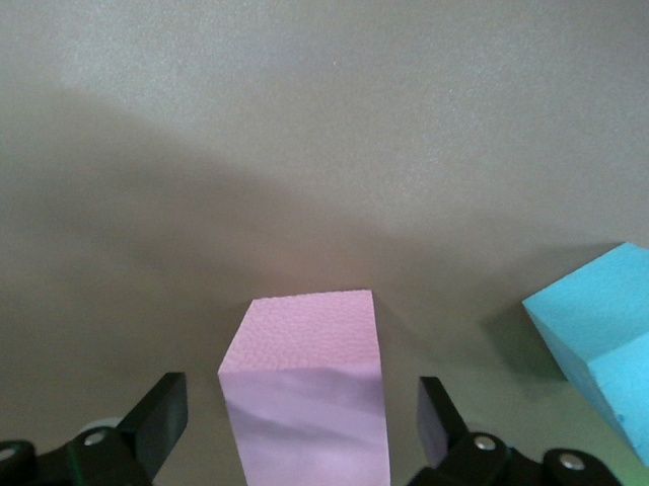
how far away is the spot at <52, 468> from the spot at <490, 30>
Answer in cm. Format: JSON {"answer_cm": 21.4}
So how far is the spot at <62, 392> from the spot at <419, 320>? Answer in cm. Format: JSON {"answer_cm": 20.5}
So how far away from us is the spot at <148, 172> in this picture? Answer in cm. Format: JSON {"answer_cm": 18.6}
